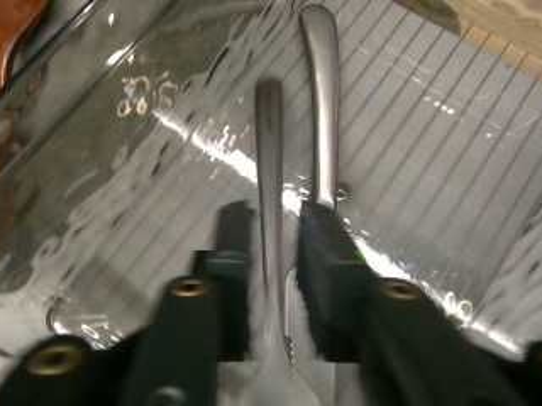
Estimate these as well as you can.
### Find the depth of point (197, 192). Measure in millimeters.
169 millimeters

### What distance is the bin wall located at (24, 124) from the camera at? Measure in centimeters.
10.6 centimeters

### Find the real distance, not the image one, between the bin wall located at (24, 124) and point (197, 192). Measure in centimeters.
7.8 centimeters

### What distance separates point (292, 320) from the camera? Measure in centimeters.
15.0 centimeters

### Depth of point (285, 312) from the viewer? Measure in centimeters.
15.1 centimeters

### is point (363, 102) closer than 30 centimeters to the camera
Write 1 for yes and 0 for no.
1

